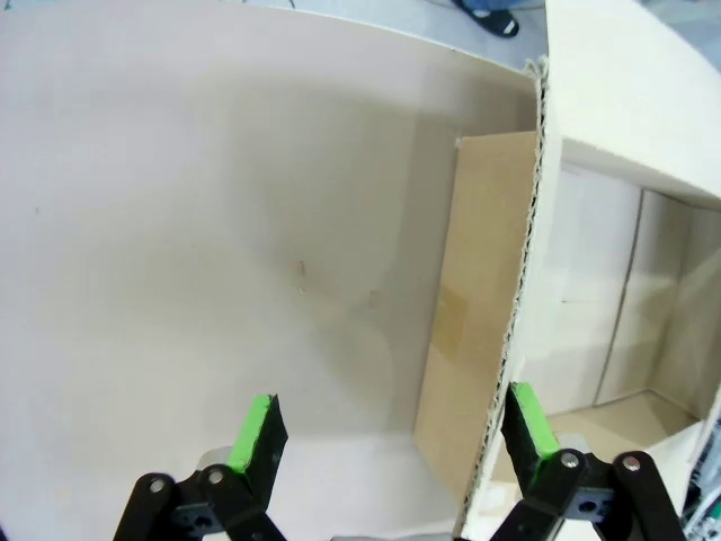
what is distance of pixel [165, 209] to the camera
237 millimetres
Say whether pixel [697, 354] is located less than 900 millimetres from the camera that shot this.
yes
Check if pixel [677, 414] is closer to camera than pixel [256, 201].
no
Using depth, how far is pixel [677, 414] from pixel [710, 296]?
144 millimetres
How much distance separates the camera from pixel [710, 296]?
351 millimetres
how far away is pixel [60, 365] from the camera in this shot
237 millimetres
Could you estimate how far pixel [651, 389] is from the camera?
424 millimetres
